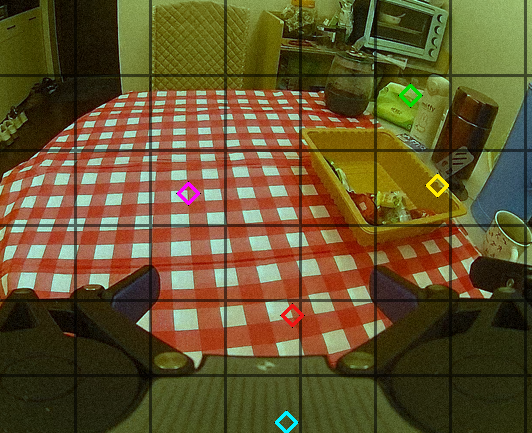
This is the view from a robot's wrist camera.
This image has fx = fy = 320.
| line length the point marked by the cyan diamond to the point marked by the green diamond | 89.9 cm. |
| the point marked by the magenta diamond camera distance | 50.6 cm. |
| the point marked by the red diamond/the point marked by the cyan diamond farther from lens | The point marked by the red diamond. |
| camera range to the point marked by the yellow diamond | 50.2 cm. |
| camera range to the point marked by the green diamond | 77.1 cm. |
